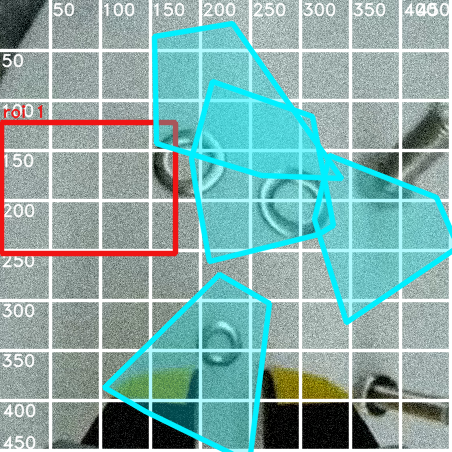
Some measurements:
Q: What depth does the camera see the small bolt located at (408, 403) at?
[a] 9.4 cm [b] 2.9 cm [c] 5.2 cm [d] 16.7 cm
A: [a]
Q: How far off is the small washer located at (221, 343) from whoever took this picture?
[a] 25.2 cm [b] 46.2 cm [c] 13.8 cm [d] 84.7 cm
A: [c]
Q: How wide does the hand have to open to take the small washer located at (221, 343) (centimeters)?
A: 1.9 cm.
